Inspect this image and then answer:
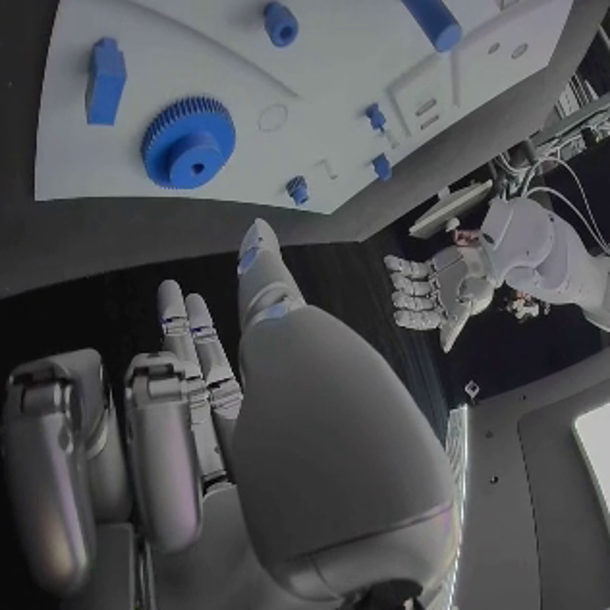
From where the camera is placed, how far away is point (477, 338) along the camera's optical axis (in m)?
2.76

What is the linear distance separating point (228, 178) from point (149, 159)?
83 millimetres

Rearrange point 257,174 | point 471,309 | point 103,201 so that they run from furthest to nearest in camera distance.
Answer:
point 471,309 > point 257,174 > point 103,201

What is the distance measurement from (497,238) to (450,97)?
0.503 ft

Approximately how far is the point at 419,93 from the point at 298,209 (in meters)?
0.19

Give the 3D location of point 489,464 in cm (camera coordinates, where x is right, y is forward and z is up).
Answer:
(173.4, 188.2, -112.2)

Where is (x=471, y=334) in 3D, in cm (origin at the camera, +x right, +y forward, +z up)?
(202.4, 278.6, -25.5)

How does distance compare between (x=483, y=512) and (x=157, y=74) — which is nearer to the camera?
(x=157, y=74)

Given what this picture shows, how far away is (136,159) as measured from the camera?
0.13 meters

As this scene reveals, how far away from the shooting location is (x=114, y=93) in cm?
6.7

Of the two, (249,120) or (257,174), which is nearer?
(249,120)

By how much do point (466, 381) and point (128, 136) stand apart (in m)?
3.61

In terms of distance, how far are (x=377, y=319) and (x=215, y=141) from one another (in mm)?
1499

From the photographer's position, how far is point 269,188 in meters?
0.25

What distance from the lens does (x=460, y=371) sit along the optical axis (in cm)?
290.7

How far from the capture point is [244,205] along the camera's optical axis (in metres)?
0.26

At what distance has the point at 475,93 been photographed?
22.6cm

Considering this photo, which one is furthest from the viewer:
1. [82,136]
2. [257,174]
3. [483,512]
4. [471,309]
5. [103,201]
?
[483,512]

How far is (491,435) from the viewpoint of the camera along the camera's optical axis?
2.20 m

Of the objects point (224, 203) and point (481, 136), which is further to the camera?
point (481, 136)

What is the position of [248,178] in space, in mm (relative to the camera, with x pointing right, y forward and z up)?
(-48, 214, 89)

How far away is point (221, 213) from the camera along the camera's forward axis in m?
0.25

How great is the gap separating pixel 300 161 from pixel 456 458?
2.85 metres
